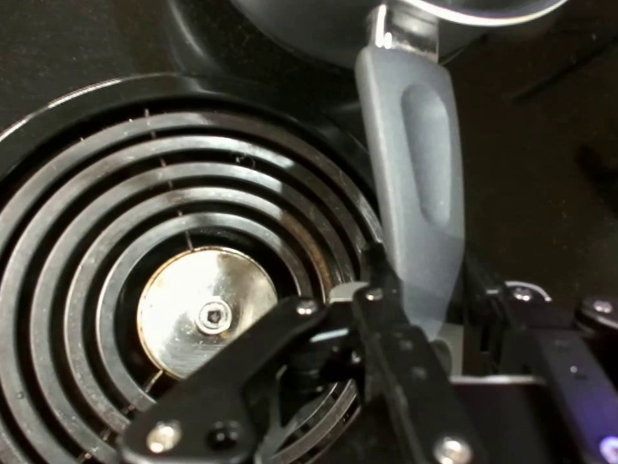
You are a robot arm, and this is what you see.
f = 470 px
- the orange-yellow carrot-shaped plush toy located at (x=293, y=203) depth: not found
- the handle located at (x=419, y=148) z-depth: 16 cm
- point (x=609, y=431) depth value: 7 cm
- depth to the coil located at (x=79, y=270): 20 cm
